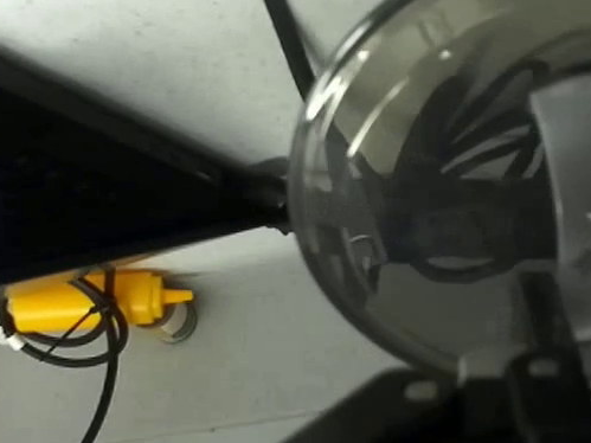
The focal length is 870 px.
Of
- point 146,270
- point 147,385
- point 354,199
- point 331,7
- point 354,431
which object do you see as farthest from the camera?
point 147,385

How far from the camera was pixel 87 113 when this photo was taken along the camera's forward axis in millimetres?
373

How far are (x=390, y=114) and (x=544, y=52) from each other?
0.032m

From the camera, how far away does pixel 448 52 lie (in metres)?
0.161

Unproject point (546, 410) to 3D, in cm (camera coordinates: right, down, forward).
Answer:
(3.2, 2.4, 10.9)

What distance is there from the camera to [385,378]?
122 millimetres

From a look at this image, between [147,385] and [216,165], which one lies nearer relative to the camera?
[216,165]

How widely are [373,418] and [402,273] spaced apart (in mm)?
77

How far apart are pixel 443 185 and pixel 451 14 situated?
3.6 cm

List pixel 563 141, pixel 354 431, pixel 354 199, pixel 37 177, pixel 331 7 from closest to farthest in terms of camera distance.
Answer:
pixel 354 431
pixel 563 141
pixel 354 199
pixel 331 7
pixel 37 177

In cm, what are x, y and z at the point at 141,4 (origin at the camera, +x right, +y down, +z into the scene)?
(-5.5, -7.9, 32.5)

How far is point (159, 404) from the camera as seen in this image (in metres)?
0.598

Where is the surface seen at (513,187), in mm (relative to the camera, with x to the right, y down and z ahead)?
(45, -7, 174)

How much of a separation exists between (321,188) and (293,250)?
379 millimetres

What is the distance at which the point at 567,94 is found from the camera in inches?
6.02

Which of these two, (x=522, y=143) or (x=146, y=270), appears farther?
(x=146, y=270)

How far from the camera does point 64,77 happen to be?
37.3 cm

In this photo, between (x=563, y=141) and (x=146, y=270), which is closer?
(x=563, y=141)

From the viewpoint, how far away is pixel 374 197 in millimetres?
180

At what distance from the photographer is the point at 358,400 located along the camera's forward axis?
0.388 ft

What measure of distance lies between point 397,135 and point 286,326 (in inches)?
16.10

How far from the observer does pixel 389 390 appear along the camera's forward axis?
11.9 centimetres

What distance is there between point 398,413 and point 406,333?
82 millimetres
